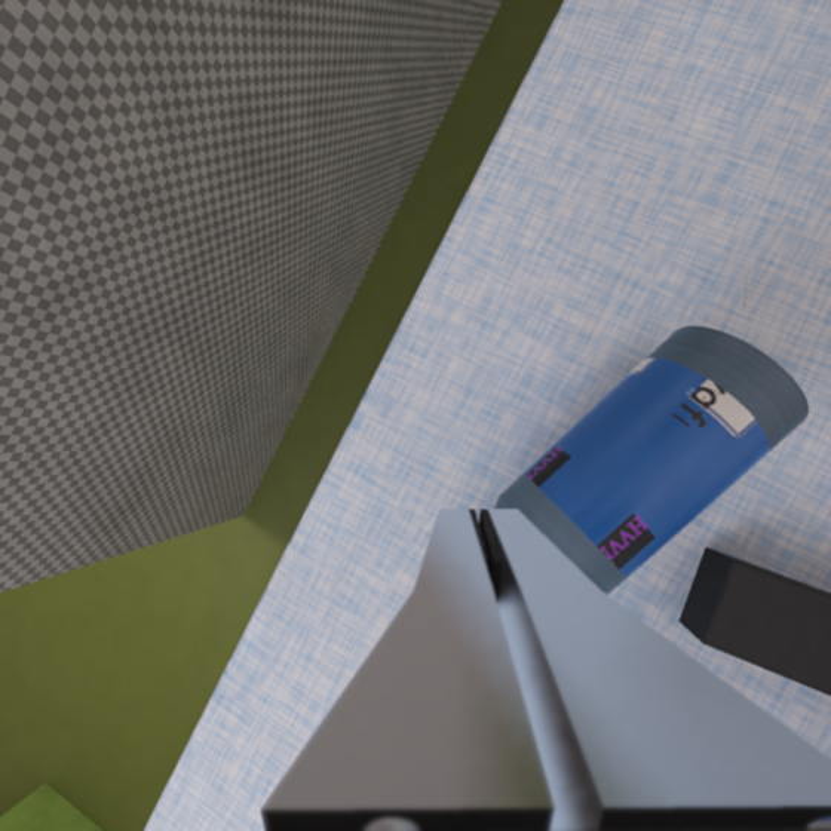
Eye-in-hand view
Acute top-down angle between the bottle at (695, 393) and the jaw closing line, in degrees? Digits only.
44
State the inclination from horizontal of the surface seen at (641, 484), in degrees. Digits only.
2
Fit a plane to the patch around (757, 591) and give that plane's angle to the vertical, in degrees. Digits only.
90
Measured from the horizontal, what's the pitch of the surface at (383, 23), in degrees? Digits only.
90
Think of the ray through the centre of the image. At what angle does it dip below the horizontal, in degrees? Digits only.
80
